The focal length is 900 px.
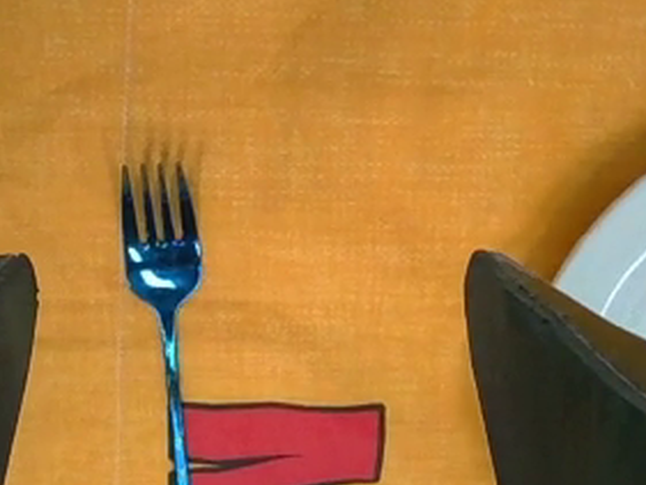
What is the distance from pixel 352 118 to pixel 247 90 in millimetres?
33

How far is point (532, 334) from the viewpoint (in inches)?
4.64

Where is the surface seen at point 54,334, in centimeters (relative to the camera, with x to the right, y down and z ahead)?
(-8.7, 3.0, 28.9)

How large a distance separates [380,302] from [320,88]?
0.076 m

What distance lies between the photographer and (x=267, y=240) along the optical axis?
28.5 cm

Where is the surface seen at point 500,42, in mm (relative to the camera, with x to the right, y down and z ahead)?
(53, -60, 270)

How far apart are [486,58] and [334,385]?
120 mm

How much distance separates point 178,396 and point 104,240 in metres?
0.062

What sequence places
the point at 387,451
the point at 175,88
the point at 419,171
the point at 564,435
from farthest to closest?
the point at 387,451, the point at 419,171, the point at 175,88, the point at 564,435

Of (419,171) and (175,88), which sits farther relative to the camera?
(419,171)

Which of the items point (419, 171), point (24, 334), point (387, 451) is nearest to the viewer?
point (24, 334)

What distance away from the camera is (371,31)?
26.3 centimetres

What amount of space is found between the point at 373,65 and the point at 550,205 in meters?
0.075

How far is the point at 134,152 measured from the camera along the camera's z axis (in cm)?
26.7

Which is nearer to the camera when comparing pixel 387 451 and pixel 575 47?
pixel 575 47

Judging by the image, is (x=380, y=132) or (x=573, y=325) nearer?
(x=573, y=325)

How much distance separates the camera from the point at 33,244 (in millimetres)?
275

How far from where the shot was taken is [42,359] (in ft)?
0.959

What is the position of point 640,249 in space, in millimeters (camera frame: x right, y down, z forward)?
(101, 2, 297)

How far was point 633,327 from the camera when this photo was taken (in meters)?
0.313

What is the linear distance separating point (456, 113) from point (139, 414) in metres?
0.145

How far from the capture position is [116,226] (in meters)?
0.276

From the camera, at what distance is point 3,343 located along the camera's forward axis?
0.427ft
